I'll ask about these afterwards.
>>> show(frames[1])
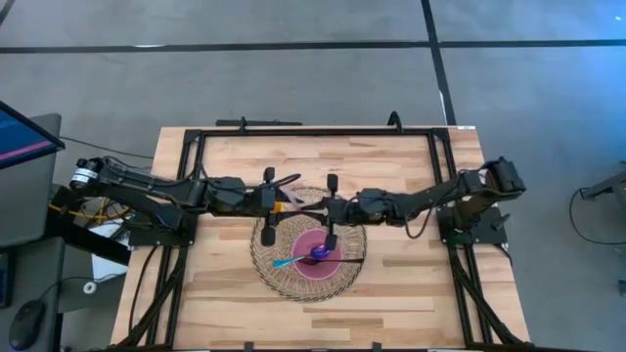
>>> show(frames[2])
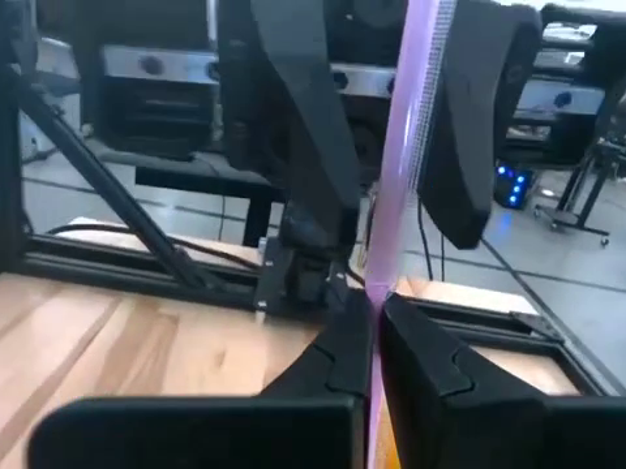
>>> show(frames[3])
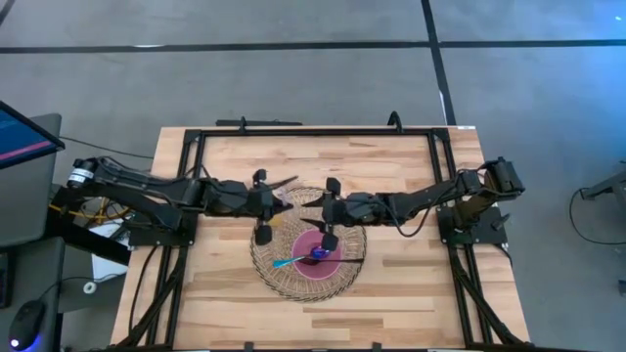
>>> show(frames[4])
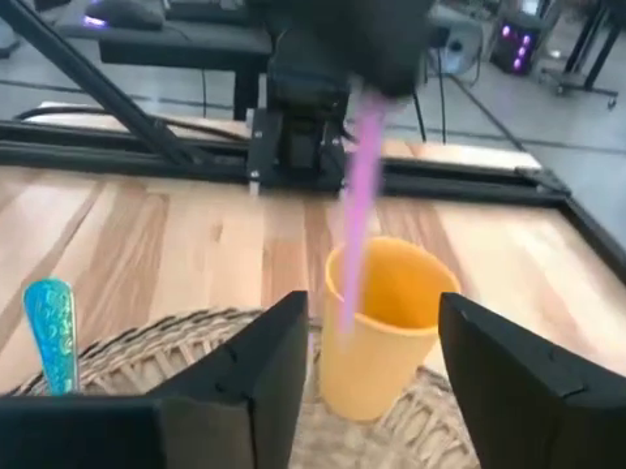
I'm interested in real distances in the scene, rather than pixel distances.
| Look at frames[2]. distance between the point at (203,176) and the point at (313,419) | 85.5 centimeters. |
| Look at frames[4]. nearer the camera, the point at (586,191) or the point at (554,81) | The point at (586,191). |
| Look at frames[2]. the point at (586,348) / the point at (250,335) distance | 268.3 centimeters. |
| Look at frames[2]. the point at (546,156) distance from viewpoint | 16.3 centimeters. |
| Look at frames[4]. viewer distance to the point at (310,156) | 51.2 centimeters. |
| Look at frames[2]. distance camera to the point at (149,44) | 14.1 centimeters. |
